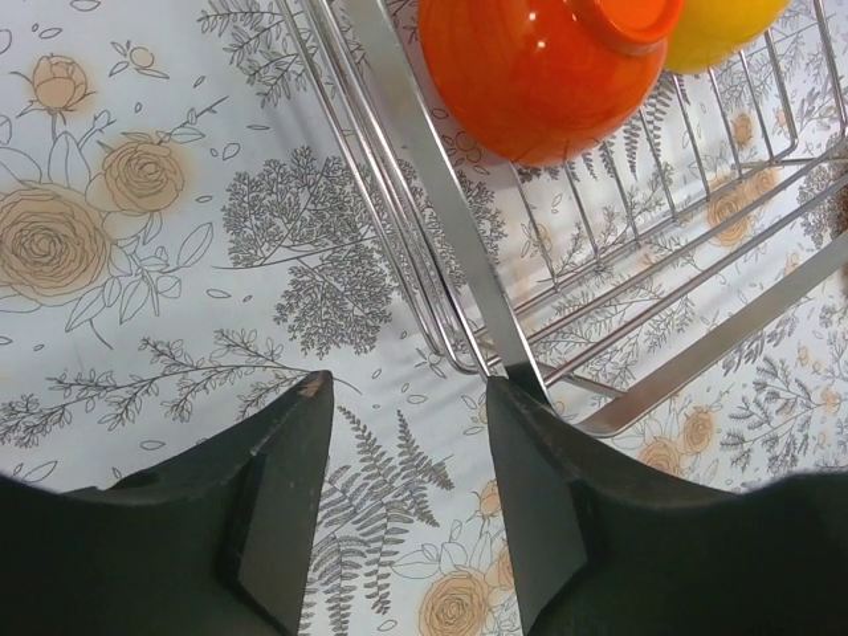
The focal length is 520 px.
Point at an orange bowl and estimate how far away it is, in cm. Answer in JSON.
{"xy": [539, 78], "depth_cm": 18.8}
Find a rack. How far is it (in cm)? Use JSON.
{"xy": [652, 204], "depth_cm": 30.3}
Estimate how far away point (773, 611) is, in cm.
3.9
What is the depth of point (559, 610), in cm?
8.0
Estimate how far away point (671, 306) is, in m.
0.312
